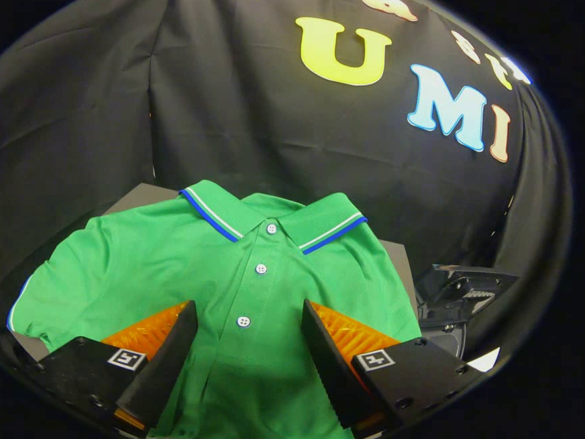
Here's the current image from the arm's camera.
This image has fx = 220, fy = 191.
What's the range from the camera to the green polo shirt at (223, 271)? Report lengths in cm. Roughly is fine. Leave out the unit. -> 15
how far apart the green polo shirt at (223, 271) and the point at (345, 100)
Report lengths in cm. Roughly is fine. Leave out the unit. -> 66
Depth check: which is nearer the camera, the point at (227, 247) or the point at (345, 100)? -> point at (227, 247)
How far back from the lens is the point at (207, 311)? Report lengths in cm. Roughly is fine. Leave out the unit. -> 12
